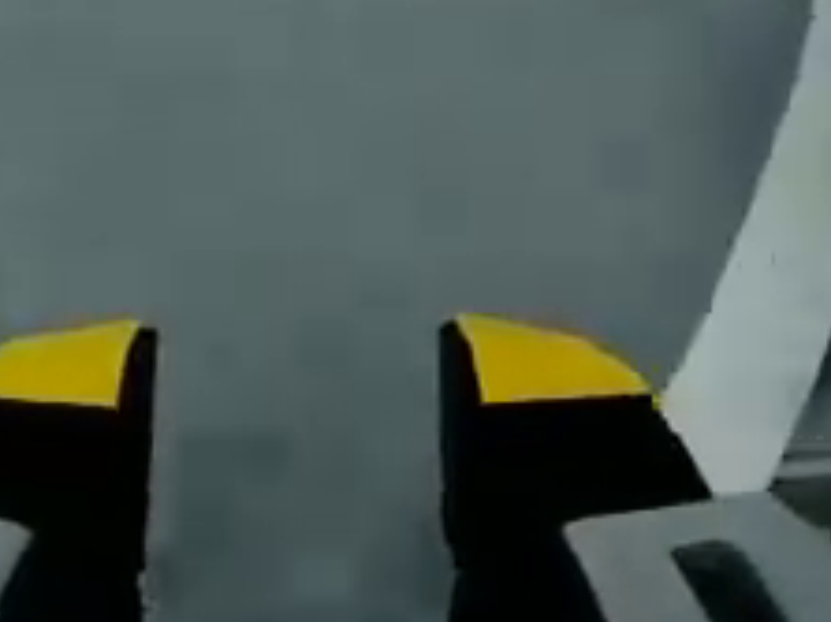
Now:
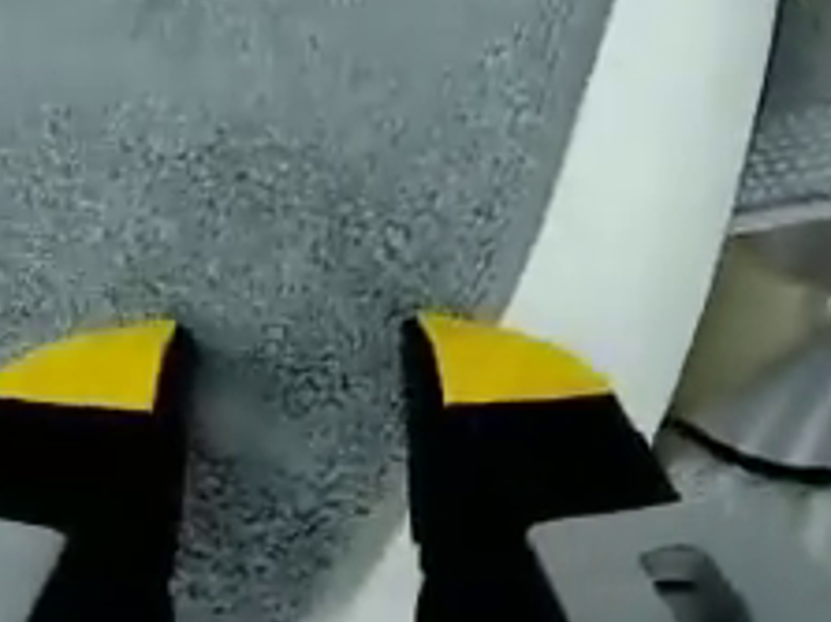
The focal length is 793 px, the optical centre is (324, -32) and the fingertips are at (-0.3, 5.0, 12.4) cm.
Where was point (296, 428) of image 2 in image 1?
[387, 566]
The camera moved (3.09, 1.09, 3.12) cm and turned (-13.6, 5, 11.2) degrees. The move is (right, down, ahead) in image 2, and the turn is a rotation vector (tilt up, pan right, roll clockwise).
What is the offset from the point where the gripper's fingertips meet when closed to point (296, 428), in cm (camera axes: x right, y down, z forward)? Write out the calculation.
In image 1: (387, 566)
Lens distortion: too large to triangulate
Estimated depth ~ 11.4 cm
Right of the camera ~ -0.5 cm
Down from the camera ~ 7.6 cm
Offset = (right, down, depth) - fingertips = (-0.5, 7.6, 11.4) - (-0.3, 5.0, 12.4) = (-0.2, 2.6, -1.0) cm
Between the fingers? no
